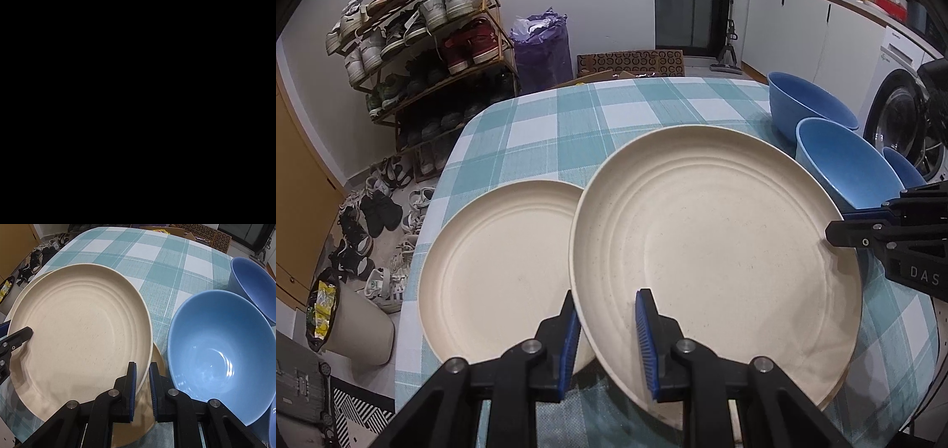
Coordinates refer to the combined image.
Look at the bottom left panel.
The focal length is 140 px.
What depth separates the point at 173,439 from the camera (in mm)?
156

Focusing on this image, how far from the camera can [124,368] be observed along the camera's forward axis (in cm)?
14.0

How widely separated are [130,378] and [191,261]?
1.105 ft

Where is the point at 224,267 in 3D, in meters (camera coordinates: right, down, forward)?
(0.250, -0.196, 0.297)

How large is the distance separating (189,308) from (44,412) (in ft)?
0.723

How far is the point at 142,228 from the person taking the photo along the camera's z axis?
2.145 ft

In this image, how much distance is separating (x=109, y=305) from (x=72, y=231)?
1250mm

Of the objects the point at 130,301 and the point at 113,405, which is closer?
the point at 113,405

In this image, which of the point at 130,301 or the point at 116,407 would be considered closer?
the point at 116,407

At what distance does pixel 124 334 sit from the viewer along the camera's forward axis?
0.495ft

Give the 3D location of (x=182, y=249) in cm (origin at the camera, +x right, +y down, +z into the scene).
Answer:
(12.6, -24.7, 32.0)

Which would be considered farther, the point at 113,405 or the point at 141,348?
the point at 141,348

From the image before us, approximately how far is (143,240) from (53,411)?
45.5 centimetres

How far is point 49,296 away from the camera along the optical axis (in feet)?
0.522

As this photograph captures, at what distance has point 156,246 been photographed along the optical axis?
12.78 inches

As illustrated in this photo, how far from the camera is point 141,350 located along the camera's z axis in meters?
0.137

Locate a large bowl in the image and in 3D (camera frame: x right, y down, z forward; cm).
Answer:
(224,353), at (14.1, 2.9, 19.0)

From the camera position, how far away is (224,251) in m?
0.763
